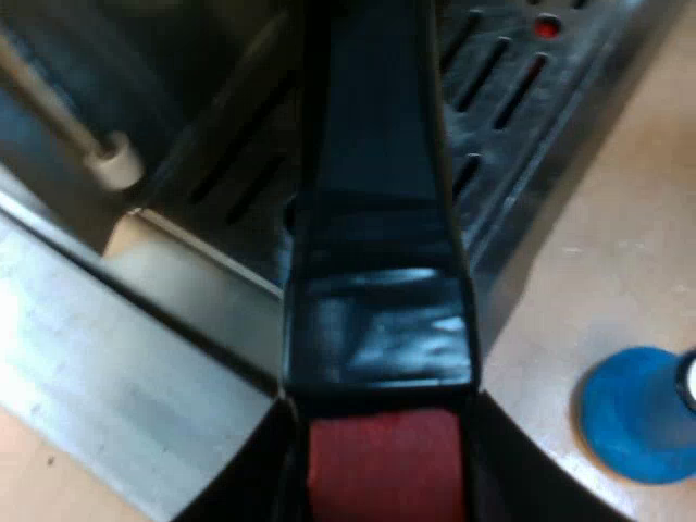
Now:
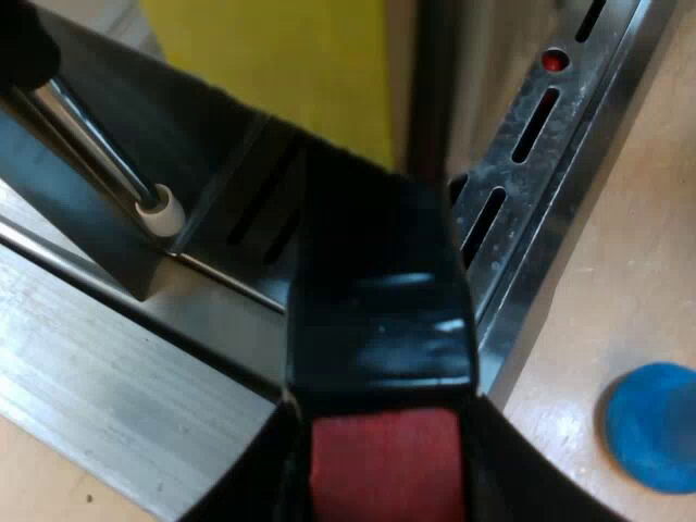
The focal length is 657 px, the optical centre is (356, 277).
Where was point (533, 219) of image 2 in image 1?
[508, 188]
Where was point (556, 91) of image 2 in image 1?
[543, 59]
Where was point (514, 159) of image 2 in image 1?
[494, 126]
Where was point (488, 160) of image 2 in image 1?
[466, 126]
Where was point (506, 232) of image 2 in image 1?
[478, 200]
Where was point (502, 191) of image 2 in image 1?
[478, 159]
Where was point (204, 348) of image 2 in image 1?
[163, 306]
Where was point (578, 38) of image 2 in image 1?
[574, 5]
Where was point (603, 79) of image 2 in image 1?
[598, 49]
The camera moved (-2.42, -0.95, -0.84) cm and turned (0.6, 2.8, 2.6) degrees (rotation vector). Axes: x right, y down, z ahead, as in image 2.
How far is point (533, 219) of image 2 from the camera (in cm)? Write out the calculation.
Match in image 1: (508, 188)
Lens distortion: small
Corrected for the turn = (508, 188) rotated by (-0.6, -2.8, -2.6) degrees = (470, 190)
Disparity in x = 470 - 533 = -63 px
Pixels from centre = 470 - 356 = 114 px
Depth = (focal length · move right - pixels from centre · move ahead) / disparity = (657 · (-2.42) - 114 · (-0.84)) / (-63) = (-1589.94 - (-95.76)) / (-63) = -1494.18 / (-63) = 23.7 cm
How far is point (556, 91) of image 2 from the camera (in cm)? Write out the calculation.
Match in image 1: (543, 59)
Lens distortion: small
Corrected for the turn = (543, 59) rotated by (-0.6, -2.8, -2.6) degrees = (498, 62)
Disparity in x = 498 - 556 = -58 px
Pixels from centre = 498 - 356 = 142 px
Depth = (focal length · move right - pixels from centre · move ahead) / disparity = (657 · (-2.42) - 142 · (-0.84)) / (-58) = (-1589.94 - (-119.28)) / (-58) = -1470.66 / (-58) = 25.4 cm
